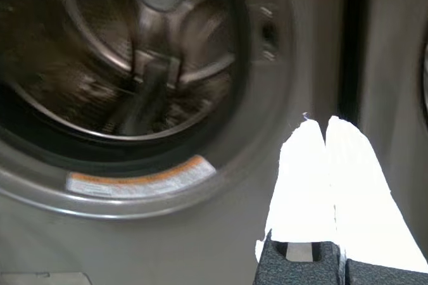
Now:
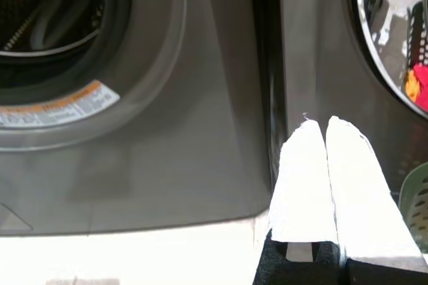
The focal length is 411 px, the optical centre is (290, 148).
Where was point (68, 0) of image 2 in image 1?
[148, 101]
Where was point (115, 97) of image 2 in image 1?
[211, 170]
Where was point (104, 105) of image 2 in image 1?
[200, 177]
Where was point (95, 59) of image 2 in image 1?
[204, 137]
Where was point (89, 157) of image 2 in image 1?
[179, 226]
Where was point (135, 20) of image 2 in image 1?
[244, 106]
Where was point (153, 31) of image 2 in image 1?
[256, 115]
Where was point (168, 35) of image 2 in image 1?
[269, 117]
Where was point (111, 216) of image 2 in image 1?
out of view
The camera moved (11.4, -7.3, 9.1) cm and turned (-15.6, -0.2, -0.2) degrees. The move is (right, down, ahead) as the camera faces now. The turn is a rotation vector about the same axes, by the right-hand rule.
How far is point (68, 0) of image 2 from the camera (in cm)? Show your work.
In image 1: (148, 101)
Lens distortion: small
Corrected for the turn = (148, 101) rotated by (15.6, 0.2, 0.2) degrees = (140, -19)
Disparity in x = 140 - 68 = 72 px
Pixels from centre = 140 - 290 = -150 px
Depth = (focal length * move right - pixels from centre * move ahead) / disparity = (411 * 11.4 - (-150) * 9.1) / 72 = (4685.4 - (-1365)) / 72 = 6050.4 / 72 = 84.0 cm
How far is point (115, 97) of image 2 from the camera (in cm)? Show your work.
In image 1: (211, 170)
Lens distortion: small
Corrected for the turn = (211, 170) rotated by (15.6, 0.2, 0.2) degrees = (211, 56)
Disparity in x = 211 - 115 = 96 px
Pixels from centre = 211 - 290 = -79 px
Depth = (focal length * move right - pixels from centre * move ahead) / disparity = (411 * 11.4 - (-79) * 9.1) / 96 = (4685.4 - (-718.9)) / 96 = 5404.3 / 96 = 56.3 cm
